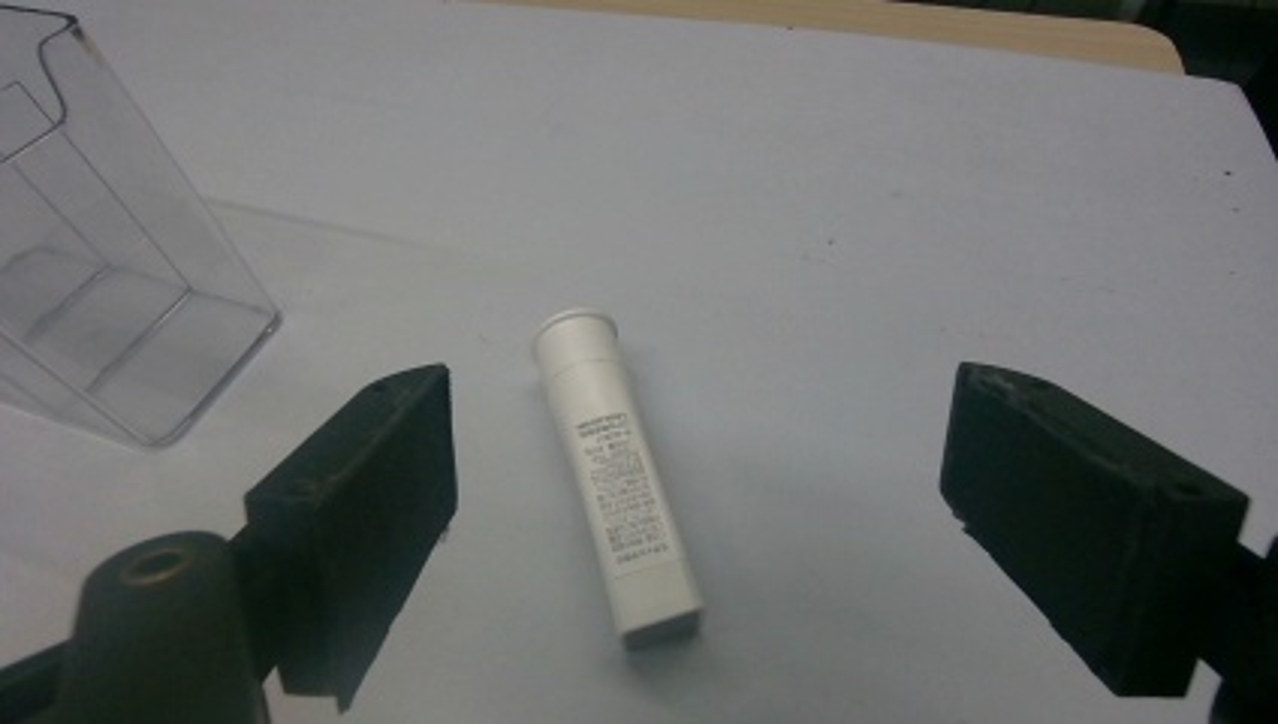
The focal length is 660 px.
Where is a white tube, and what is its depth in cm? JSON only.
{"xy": [655, 598], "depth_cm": 14.2}
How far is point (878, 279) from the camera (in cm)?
22.5
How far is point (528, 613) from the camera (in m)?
0.162
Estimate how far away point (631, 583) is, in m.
0.144
